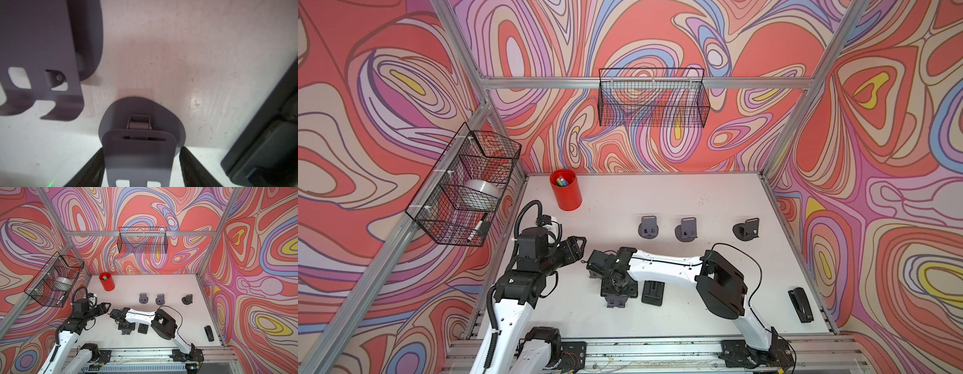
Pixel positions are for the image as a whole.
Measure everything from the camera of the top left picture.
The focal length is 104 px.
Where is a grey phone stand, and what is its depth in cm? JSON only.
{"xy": [138, 162], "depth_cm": 8.8}
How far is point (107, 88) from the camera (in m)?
0.092
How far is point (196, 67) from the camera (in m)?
0.077
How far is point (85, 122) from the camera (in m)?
0.109
